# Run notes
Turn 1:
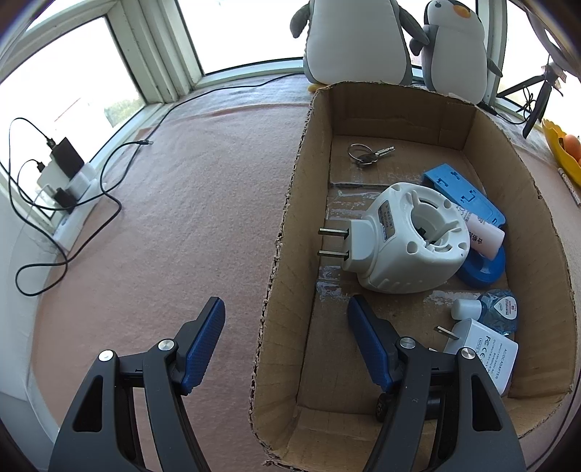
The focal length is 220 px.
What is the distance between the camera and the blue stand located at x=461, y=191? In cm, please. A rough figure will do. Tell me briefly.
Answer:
Maybe 13 centimetres.
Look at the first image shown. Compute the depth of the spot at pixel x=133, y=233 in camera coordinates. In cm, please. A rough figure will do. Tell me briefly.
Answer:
Approximately 20 centimetres.
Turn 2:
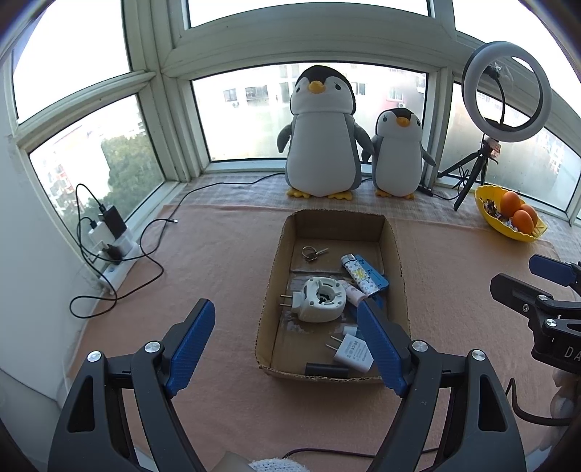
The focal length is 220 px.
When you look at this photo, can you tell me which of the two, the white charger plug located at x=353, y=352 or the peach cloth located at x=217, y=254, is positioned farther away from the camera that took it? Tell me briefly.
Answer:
My answer is the peach cloth.
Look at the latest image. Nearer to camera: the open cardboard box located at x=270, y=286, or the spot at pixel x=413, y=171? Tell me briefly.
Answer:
That's the open cardboard box located at x=270, y=286.
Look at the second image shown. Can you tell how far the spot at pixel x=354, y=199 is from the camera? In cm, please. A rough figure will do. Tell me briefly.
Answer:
50 centimetres or so.
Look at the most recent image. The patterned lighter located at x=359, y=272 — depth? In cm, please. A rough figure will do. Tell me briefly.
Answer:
I'd say 31 centimetres.
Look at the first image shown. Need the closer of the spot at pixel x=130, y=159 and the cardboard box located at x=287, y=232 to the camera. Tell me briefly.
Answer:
The cardboard box located at x=287, y=232, I think.
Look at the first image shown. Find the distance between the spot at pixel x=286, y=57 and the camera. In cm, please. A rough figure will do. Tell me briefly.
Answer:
It's about 37 centimetres away.
